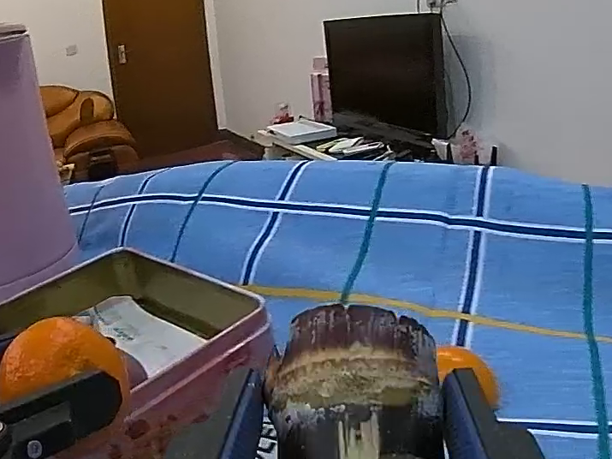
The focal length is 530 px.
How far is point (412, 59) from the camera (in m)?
1.773
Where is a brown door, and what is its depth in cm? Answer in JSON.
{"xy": [159, 32], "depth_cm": 390.0}
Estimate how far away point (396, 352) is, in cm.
11.0
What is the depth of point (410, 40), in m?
1.743
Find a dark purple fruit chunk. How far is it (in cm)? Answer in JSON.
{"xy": [358, 410], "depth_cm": 10.0}
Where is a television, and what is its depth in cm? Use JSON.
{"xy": [386, 76], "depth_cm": 193.2}
